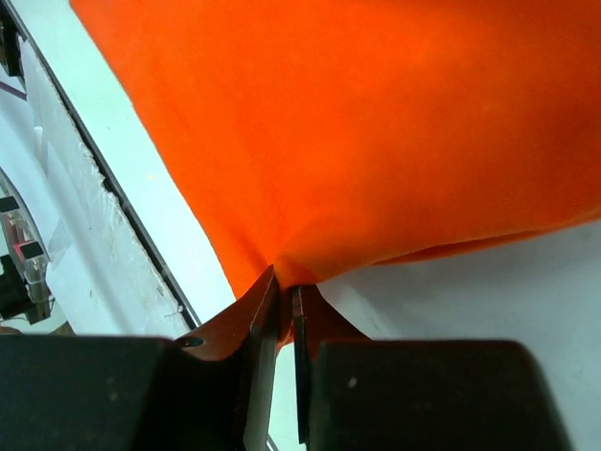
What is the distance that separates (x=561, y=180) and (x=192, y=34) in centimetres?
12.6

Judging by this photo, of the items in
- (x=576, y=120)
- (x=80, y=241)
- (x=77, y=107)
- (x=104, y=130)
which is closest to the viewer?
(x=576, y=120)

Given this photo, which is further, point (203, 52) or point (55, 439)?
point (203, 52)

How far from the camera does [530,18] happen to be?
7.4 cm

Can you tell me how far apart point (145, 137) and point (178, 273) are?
98 millimetres

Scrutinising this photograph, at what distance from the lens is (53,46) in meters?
0.294

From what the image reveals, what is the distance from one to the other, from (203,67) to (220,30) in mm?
16

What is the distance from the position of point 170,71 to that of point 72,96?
0.205 m

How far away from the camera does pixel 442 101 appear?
87mm

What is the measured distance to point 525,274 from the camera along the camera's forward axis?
101 millimetres

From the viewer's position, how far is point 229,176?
0.482 ft

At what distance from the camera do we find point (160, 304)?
0.315m

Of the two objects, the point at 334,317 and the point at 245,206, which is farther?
the point at 245,206

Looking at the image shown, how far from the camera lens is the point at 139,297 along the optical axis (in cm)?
35.9

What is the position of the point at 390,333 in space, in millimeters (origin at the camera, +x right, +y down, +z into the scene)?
(20, 24, 82)

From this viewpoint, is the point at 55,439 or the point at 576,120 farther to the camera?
the point at 576,120

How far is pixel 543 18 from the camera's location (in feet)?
0.239

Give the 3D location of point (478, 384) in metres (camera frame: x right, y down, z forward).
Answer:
(0.015, 0.014, 0.032)

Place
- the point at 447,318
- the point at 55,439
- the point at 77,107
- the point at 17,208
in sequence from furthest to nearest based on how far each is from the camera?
the point at 17,208, the point at 77,107, the point at 447,318, the point at 55,439

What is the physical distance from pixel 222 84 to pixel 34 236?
2.539ft

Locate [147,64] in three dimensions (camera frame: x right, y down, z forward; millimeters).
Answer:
(-65, -68, 160)

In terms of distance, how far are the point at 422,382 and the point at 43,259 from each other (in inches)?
34.18

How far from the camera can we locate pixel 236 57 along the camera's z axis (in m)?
0.124
